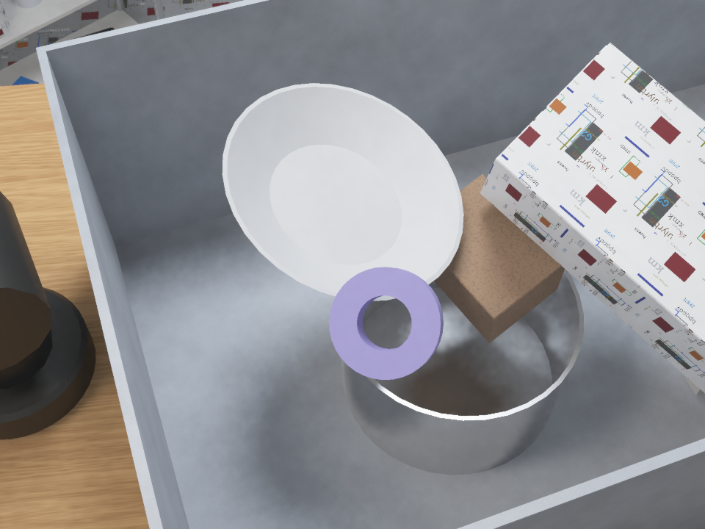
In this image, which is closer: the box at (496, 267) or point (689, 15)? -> The box at (496, 267)
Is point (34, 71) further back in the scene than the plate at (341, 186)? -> Yes
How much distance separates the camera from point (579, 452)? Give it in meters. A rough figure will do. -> Approximately 0.67 meters
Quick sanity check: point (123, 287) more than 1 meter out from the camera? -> No
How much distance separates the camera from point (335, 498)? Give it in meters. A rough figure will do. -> Approximately 0.65 meters
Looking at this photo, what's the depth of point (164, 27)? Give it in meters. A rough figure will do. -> Approximately 0.62 meters
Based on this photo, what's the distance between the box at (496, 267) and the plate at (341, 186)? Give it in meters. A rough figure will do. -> Approximately 0.12 meters
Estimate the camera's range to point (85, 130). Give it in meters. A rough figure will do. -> Approximately 0.67 meters
